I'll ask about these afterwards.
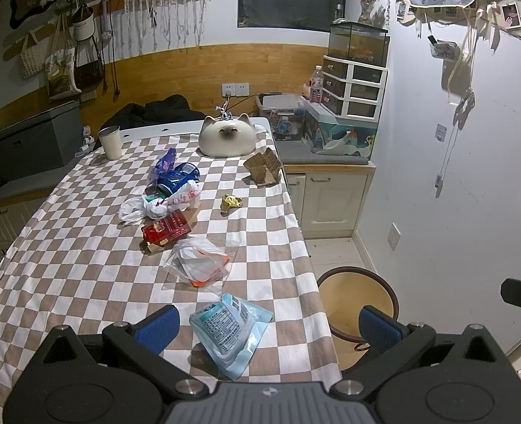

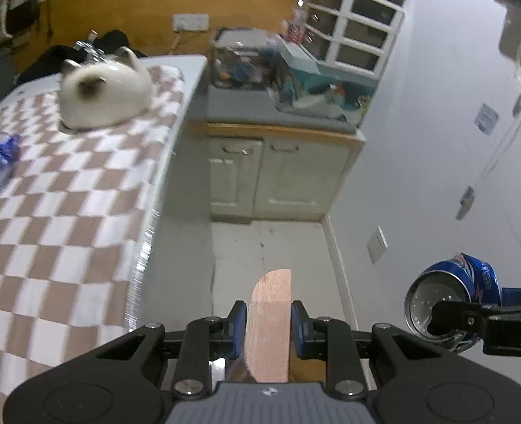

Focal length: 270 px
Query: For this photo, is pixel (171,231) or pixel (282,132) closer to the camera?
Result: pixel (171,231)
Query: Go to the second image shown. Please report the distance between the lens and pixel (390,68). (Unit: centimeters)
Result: 73.7
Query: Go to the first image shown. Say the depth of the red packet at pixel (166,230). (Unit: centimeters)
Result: 47.6
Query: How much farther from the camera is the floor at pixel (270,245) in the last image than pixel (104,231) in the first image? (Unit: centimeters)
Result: 67.9
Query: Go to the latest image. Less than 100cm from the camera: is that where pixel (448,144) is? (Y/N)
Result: Y
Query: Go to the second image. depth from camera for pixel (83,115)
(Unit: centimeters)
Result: 34.8
